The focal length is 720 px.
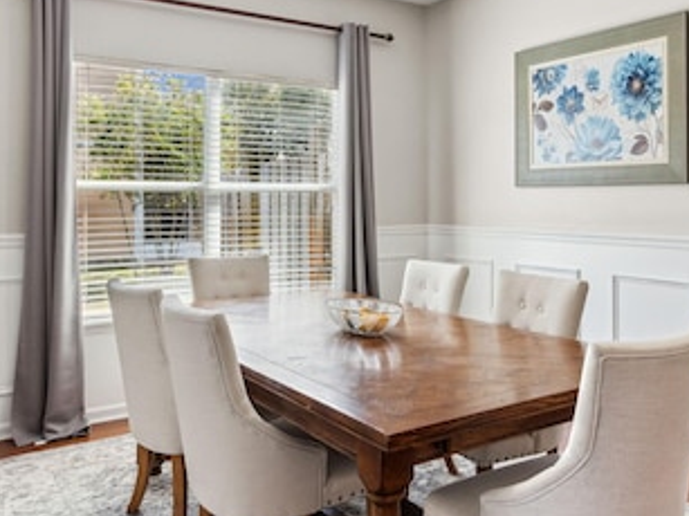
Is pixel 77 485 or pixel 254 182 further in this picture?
pixel 254 182

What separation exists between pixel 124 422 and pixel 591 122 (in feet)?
9.94

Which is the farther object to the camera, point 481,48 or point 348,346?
point 481,48

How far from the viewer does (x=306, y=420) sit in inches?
78.6

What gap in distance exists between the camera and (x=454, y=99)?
4.90m

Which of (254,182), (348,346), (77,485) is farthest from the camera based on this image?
(254,182)

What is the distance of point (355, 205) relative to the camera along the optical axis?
4.68 metres

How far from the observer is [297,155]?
468cm

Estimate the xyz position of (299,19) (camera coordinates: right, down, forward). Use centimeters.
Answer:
(-28, -154, 452)

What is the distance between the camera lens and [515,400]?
1842 millimetres

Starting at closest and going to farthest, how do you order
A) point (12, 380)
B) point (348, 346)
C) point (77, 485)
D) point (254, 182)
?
point (348, 346) → point (77, 485) → point (12, 380) → point (254, 182)

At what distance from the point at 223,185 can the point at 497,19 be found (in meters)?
2.04

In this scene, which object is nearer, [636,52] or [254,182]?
[636,52]

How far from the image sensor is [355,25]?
4.64m

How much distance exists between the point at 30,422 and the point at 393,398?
255 centimetres

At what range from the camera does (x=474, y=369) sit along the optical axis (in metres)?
2.16

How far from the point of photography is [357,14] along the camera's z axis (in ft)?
15.7

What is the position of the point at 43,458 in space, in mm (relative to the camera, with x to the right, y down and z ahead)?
(-1381, 916, 3540)

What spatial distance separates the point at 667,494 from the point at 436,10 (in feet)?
13.5

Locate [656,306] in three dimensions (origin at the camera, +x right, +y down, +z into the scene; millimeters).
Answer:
(1583, 239, 3556)

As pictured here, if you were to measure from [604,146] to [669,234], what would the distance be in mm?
605

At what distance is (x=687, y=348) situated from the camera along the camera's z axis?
1.47 meters

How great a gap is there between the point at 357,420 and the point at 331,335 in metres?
0.97
